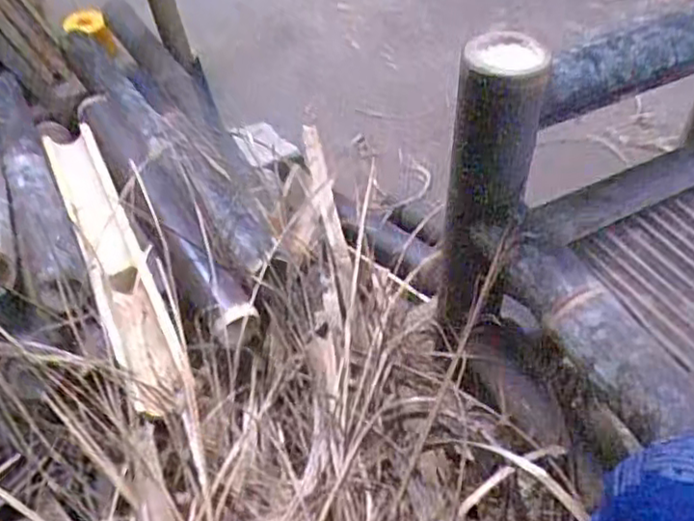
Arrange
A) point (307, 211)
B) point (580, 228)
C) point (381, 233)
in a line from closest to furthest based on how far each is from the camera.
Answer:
1. point (580, 228)
2. point (307, 211)
3. point (381, 233)

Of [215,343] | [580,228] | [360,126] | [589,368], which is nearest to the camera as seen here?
[589,368]

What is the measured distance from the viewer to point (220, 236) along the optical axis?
34.62 inches

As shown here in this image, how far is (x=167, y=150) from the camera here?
3.075ft

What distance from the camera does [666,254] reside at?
0.668 meters

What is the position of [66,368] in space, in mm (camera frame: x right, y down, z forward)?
(-298, 114, 730)

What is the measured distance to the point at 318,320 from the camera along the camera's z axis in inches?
35.51

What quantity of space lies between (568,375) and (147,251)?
493 millimetres

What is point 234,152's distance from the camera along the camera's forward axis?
1008 millimetres

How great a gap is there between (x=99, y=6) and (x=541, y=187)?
0.898 meters

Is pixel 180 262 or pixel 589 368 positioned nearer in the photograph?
pixel 589 368

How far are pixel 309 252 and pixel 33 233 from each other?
35.1cm

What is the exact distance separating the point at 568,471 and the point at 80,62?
0.942 m

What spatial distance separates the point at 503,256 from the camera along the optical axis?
0.707m

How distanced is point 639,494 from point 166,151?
0.709m

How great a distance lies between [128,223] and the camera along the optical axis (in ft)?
2.879

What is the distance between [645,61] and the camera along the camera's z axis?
2.278 ft

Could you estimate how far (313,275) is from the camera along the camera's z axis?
3.122 ft

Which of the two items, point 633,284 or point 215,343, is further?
point 215,343

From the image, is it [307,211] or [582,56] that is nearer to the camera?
[582,56]

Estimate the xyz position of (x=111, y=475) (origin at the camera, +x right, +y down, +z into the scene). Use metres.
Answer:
(-0.250, 0.228, 0.730)

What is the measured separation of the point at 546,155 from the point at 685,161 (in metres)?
0.519

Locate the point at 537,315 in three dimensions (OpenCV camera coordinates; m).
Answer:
(0.184, 0.053, 0.664)
